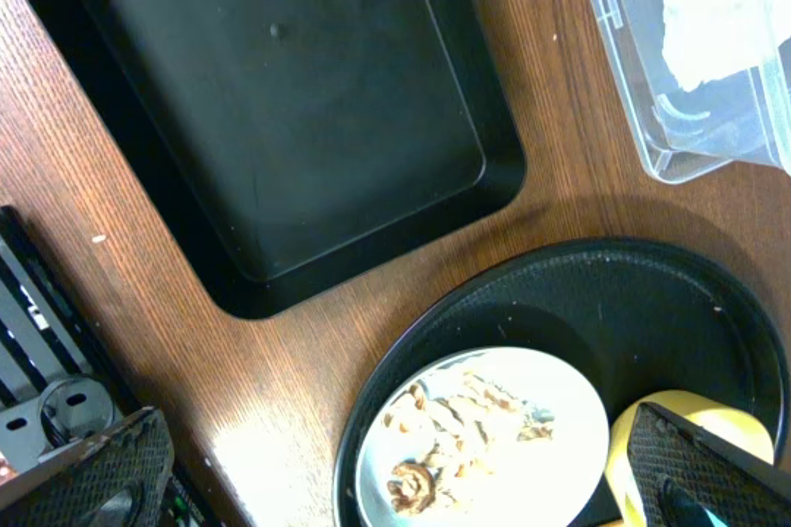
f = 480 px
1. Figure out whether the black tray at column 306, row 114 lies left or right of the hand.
left
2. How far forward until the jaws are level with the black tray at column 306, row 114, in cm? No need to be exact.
21 cm
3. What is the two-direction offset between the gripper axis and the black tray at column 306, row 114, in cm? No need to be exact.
left: 6 cm / up: 3 cm
